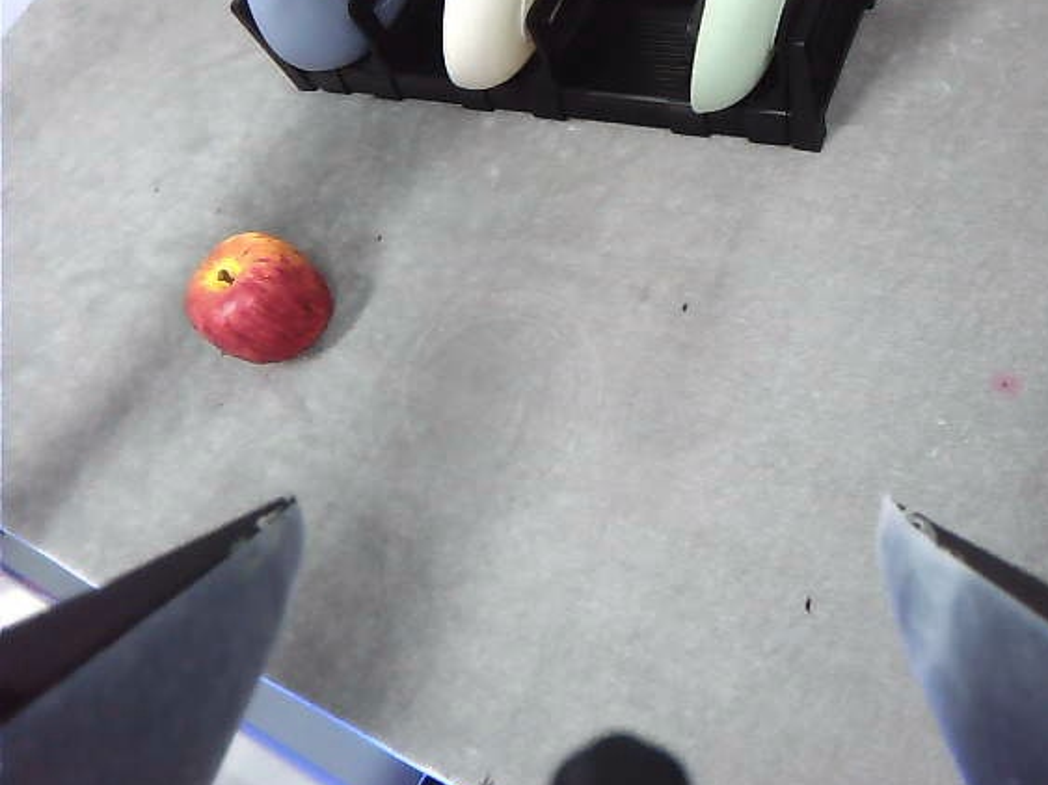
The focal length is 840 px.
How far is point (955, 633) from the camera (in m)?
0.093
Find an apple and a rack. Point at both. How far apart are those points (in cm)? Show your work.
Apple: pixel (255, 296), depth ≈ 46.5 cm
Rack: pixel (633, 36), depth ≈ 54.0 cm
Offset across the image ≈ 27.3 cm
Depth offset = 54.0 - 46.5 = 7.5 cm
Straight-line distance = sqrt(offset across the image^2 + depth offset^2) = sqrt(27.3^2 + 7.5^2) = 28.3 cm
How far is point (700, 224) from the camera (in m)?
0.466
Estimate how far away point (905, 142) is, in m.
0.448
